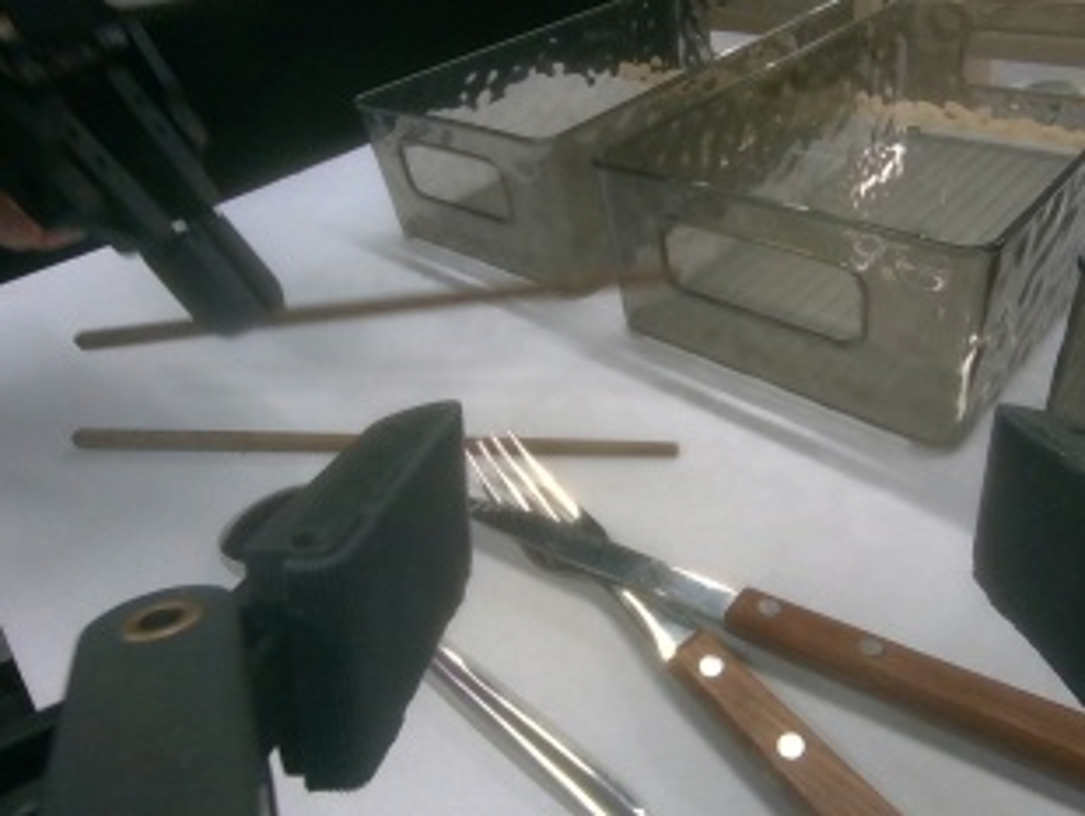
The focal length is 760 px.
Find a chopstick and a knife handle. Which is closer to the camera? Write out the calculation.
Chopstick: pixel (89, 439), depth ~ 31.5 cm
Knife handle: pixel (1055, 737), depth ~ 16.5 cm
Compare the depths: 16.5 < 31.5
Closer to the camera: knife handle
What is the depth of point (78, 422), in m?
0.329
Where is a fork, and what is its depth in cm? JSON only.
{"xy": [701, 674], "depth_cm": 18.7}
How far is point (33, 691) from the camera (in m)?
0.223
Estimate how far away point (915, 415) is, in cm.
24.9
